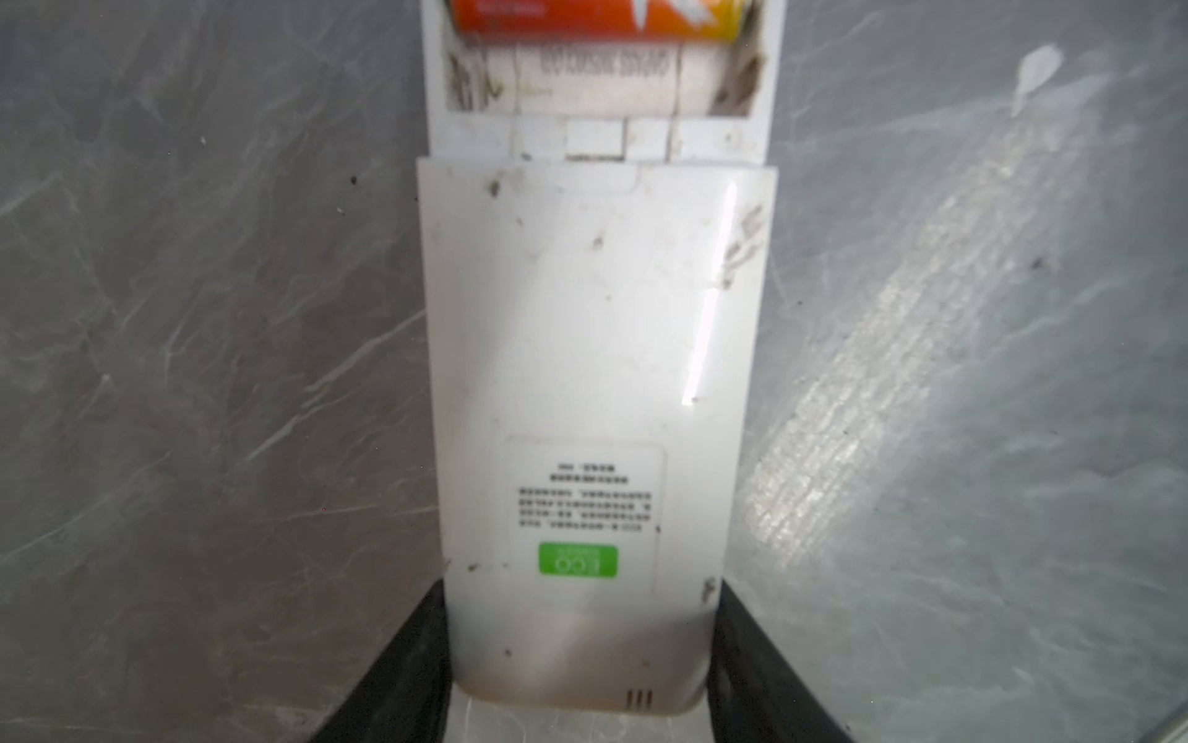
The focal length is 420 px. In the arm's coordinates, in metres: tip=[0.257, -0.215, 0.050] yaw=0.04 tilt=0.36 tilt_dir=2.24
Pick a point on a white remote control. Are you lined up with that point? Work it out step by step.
White remote control: at (591, 361)
Going straight down, the gripper lands at: (575, 605)
Error right in the image ≈ 0.007 m
Error up in the image ≈ 0.055 m
Image right, in the arm's axes = (cos(yaw), sin(yaw)) = (cos(0.04), sin(0.04)) = (0.999, 0.040)
Image up, in the arm's axes = (-sin(yaw), cos(yaw)) = (-0.040, 0.999)
Move = error right × image right + error up × image up = 0.007 × (0.999, 0.040) + 0.055 × (-0.040, 0.999) = (0.005, 0.055) m
Goal = tip + move = (0.257, -0.215) + (0.005, 0.055) = (0.262, -0.160) m
Length of the move = √(0.005² + 0.055²) = 0.055 m
Lined up (within 0.02 m)? 0.055 ≥ 0.02, so no
